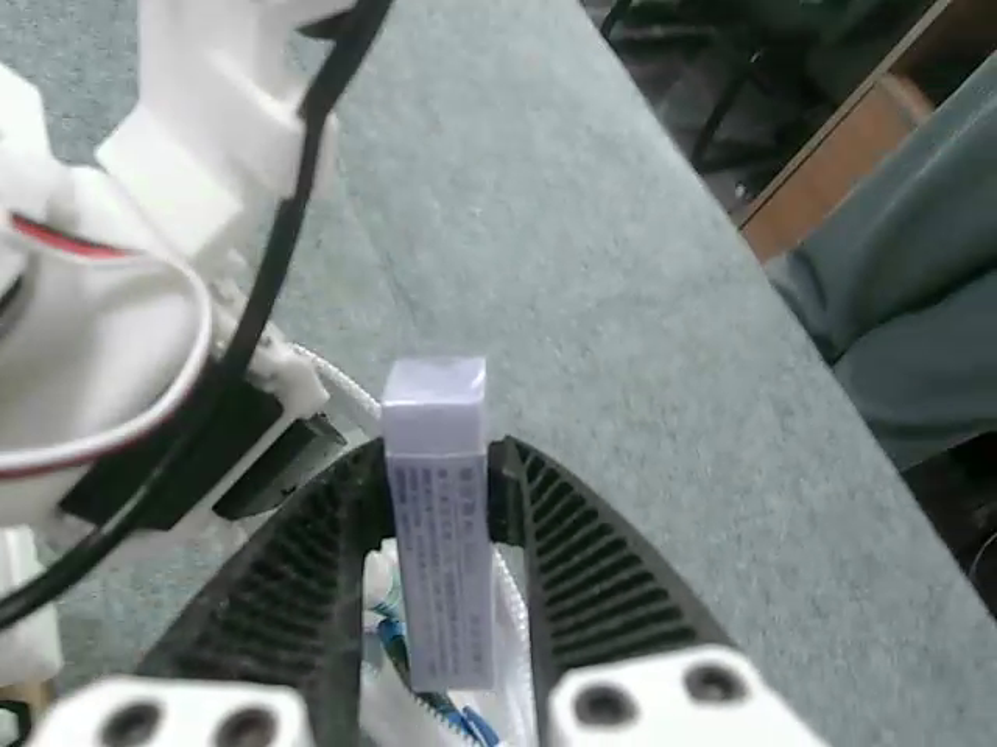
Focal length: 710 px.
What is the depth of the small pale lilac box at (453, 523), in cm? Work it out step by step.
True span ≈ 1.7 cm
Edges: (394, 526), (486, 522)
Span in pixels = √((486 - 394)² + (526 - 522)²) = 92 px
Depth = focal length × true span / span in pixels = 710 × 1.7 / 92 = 13.1 cm
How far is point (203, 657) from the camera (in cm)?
8.7
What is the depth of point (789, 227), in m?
1.29
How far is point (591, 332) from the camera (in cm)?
45.8
